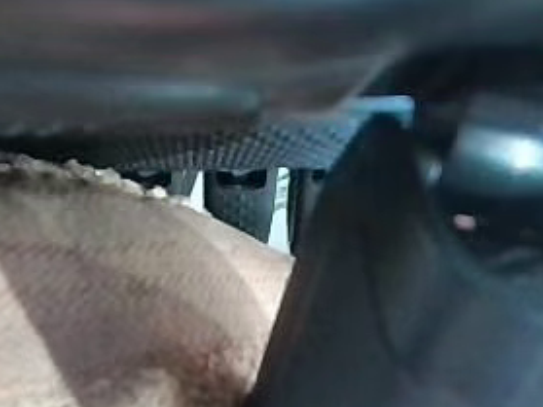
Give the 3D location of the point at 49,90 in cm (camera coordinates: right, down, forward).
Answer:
(-2.3, -1.2, 6.2)

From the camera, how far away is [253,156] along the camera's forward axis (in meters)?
0.08

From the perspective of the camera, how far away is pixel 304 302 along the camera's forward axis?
0.07 m

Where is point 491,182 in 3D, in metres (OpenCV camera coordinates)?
(0.019, -0.001, 0.057)

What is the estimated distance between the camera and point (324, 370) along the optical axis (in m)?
0.06

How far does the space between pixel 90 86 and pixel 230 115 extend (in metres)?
0.01

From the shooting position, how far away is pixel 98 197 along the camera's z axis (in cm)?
7.7

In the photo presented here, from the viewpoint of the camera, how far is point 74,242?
7.3 cm

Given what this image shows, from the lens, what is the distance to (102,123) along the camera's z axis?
6.8 cm

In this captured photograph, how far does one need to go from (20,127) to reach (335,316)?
1.66 inches

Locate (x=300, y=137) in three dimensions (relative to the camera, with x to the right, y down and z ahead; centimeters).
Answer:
(0.3, -0.7, 7.2)

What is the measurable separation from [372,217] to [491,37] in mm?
18

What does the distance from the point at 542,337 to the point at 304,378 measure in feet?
0.08

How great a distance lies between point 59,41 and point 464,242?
0.04m

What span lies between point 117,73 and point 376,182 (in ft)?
0.09

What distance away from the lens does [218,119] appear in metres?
0.07

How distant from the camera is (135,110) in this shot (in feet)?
0.21

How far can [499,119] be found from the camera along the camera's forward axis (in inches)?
2.25
